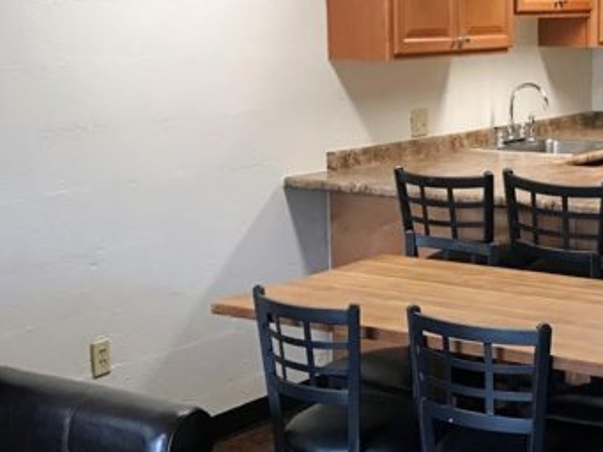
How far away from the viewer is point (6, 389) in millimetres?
3199

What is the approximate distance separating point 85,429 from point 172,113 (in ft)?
5.17

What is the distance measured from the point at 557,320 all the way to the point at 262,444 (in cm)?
169

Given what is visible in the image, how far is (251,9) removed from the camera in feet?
15.1

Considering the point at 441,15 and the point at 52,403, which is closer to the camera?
the point at 52,403

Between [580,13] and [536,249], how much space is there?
224 centimetres

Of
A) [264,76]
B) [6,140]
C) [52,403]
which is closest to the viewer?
[52,403]

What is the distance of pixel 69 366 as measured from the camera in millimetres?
4102

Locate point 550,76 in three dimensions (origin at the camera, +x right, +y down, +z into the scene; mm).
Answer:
(1169, -705, 6251)

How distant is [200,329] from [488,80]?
1.96 meters

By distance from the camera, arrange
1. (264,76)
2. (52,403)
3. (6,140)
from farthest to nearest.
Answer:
1. (264,76)
2. (6,140)
3. (52,403)

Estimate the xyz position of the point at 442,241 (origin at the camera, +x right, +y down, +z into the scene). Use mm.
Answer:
(431, 45, 4080)

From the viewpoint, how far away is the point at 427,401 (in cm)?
294

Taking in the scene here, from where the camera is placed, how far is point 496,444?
3.03 metres

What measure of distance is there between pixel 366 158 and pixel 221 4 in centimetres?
95

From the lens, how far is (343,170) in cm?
501

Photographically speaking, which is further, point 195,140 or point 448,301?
point 195,140

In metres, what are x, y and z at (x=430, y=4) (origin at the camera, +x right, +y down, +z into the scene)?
(0.47, -0.81, 4.89)

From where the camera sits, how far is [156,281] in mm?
4373

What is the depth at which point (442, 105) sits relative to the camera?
5.54m

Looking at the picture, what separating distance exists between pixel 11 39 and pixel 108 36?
1.17 ft

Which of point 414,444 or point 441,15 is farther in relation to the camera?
point 441,15

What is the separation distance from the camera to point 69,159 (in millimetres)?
4055
